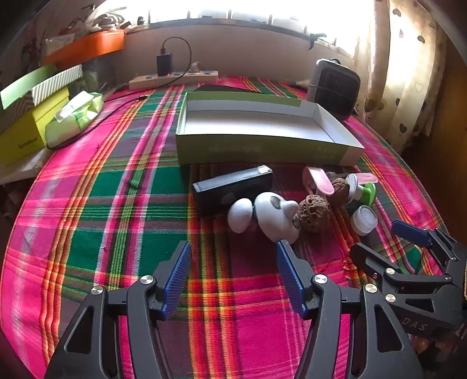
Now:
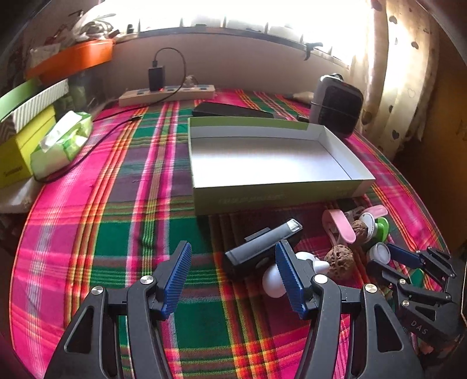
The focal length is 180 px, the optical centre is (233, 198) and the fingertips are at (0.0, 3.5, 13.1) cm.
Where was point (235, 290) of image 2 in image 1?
[202, 225]
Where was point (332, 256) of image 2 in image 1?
[304, 204]
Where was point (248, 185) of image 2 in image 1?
[227, 134]
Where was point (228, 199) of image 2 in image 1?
[209, 148]
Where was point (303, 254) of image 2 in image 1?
[268, 194]
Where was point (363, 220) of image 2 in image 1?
[346, 179]
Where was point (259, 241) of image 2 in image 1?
[227, 178]
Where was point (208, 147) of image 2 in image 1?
[202, 116]
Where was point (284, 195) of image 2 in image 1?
[263, 148]
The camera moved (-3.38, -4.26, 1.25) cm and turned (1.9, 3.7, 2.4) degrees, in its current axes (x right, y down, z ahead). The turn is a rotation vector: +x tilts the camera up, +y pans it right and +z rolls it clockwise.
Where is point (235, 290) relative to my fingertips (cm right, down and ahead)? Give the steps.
Match in image 1: (202, 225)
Lens distortion: too large to triangulate
Depth: about 12.4 cm
Right of the camera: about 0.2 cm
Down from the camera: about 7.0 cm
Offset = (right, down, depth) - fingertips = (0.2, 7.0, 12.4) - (0.0, 3.5, 13.1) = (0.2, 3.5, -0.7) cm
If I closed now, would that point be between the fingertips? no
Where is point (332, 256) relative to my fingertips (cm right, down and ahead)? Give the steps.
Match in image 1: (304, 204)
Lens distortion: too large to triangulate
Depth: about 13.0 cm
Right of the camera: about 8.3 cm
Down from the camera: about 5.0 cm
Offset = (right, down, depth) - fingertips = (8.3, 5.0, 13.0) - (0.0, 3.5, 13.1) = (8.3, 1.5, -0.1) cm
If I closed now, would that point be between the fingertips? no
